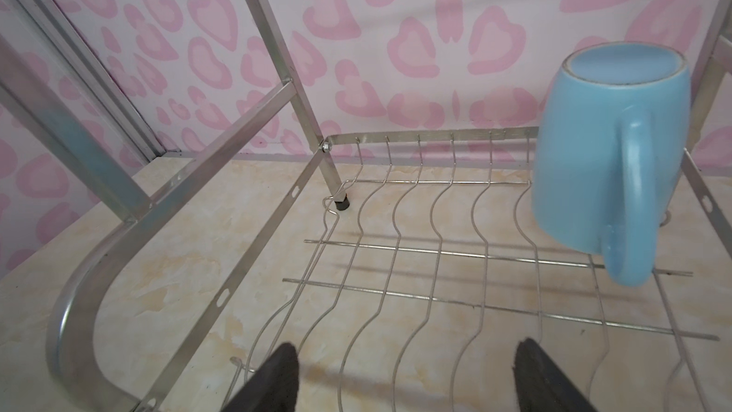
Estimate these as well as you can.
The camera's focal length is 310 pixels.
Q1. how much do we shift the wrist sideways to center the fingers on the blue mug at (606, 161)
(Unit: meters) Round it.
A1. It's 0.11 meters right.

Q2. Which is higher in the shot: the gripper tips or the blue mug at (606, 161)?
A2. The blue mug at (606, 161) is higher in the shot.

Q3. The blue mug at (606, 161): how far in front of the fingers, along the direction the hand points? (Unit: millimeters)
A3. The blue mug at (606, 161): 93 millimeters.

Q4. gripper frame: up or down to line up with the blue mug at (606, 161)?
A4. Shift up.

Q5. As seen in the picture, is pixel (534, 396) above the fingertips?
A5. No.

